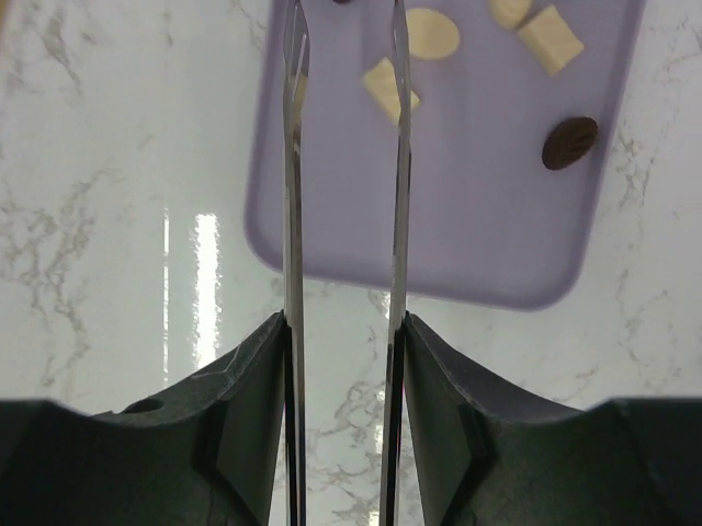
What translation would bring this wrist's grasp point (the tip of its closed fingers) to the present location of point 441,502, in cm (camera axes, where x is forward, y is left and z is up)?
(-6.2, -2.1, -2.8)

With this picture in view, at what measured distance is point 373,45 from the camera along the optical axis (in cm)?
26.7

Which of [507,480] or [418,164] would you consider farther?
[418,164]

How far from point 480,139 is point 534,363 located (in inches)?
6.24

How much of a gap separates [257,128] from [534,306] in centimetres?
21.8

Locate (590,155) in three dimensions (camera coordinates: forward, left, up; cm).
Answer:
(27.4, -15.6, 7.0)

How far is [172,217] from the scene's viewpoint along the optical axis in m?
0.286

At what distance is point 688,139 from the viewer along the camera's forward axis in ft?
0.910

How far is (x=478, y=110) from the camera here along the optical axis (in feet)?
0.895

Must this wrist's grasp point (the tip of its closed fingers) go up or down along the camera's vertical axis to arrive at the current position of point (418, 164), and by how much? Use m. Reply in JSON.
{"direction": "up", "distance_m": 0.085}

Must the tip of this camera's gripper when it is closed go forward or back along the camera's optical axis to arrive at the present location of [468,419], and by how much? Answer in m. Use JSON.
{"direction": "back", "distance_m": 0.081}

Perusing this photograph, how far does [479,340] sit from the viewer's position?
298 mm

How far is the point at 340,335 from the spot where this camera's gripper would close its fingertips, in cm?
15.1

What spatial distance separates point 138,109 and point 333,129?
0.127 meters

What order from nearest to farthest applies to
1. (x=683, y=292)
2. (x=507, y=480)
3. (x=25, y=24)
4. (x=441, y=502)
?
(x=507, y=480), (x=441, y=502), (x=25, y=24), (x=683, y=292)

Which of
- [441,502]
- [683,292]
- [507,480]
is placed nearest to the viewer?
[507,480]

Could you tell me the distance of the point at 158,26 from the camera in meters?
0.268

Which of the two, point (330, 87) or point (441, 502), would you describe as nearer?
point (441, 502)

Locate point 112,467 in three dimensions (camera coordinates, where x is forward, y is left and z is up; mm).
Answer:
(45, 25, -21)

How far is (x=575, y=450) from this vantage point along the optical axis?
0.042 meters

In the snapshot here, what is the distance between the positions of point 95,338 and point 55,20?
0.683ft

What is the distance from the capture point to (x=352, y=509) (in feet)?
1.040

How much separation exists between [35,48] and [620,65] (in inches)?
14.59

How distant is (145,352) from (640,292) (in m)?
0.346

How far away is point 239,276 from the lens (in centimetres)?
29.1

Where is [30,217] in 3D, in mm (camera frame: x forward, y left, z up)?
(286, 215, 31)

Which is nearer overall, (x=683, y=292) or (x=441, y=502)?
(x=441, y=502)
